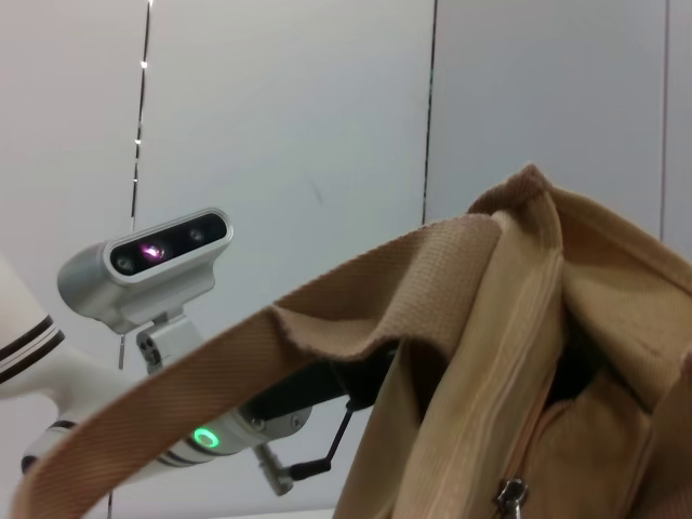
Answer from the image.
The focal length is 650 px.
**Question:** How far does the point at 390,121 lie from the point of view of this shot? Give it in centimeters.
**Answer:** It's 93.5 cm away.

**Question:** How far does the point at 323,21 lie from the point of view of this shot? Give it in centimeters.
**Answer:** It's 89.3 cm away.

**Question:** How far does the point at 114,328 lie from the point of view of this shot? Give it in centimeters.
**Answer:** It's 26.3 cm away.

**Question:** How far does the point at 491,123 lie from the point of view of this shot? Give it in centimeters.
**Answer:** It's 88.0 cm away.

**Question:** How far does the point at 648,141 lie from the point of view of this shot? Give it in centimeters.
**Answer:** It's 69.7 cm away.

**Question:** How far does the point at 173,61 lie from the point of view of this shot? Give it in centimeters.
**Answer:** It's 81.6 cm away.

